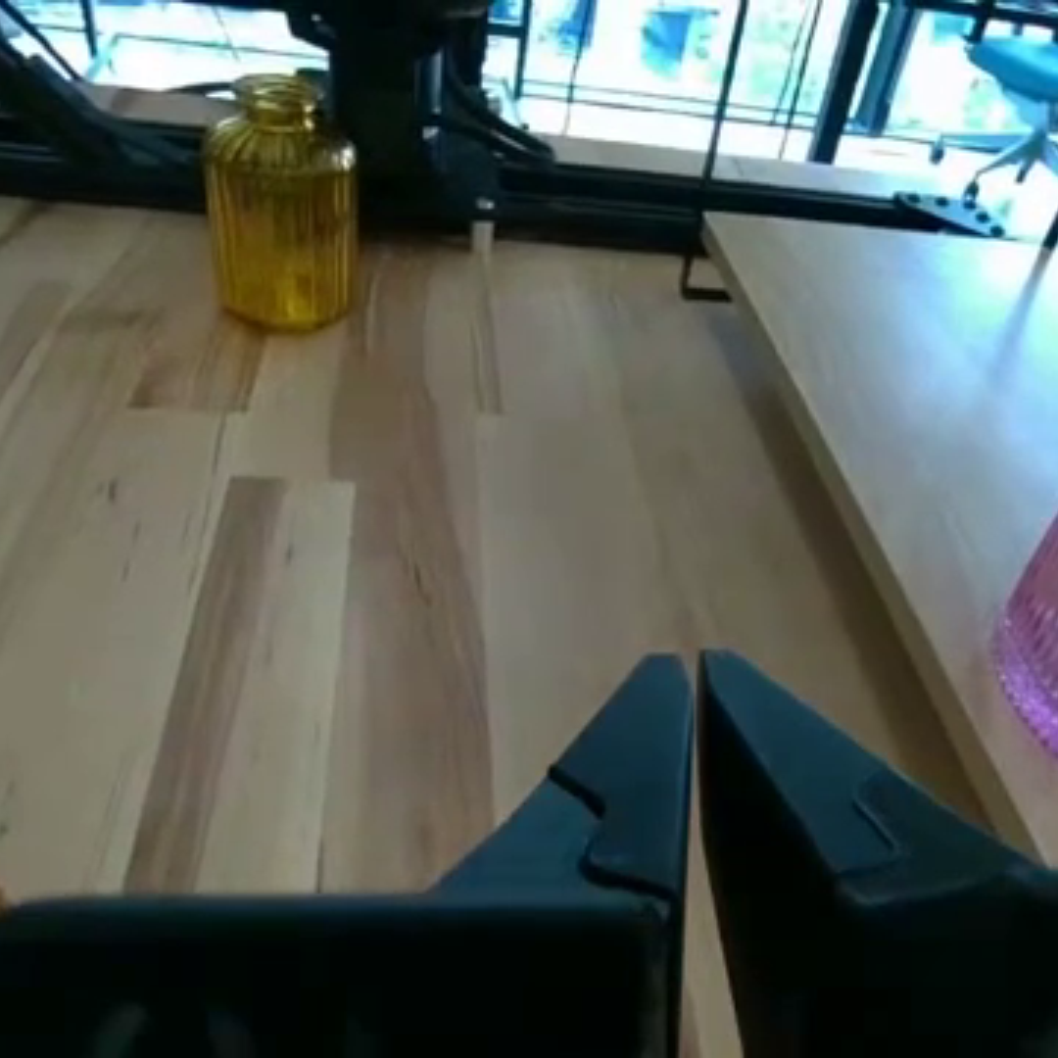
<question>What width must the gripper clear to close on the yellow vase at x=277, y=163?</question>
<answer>about 58 mm</answer>
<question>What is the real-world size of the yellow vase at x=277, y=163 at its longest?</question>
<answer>about 100 mm</answer>
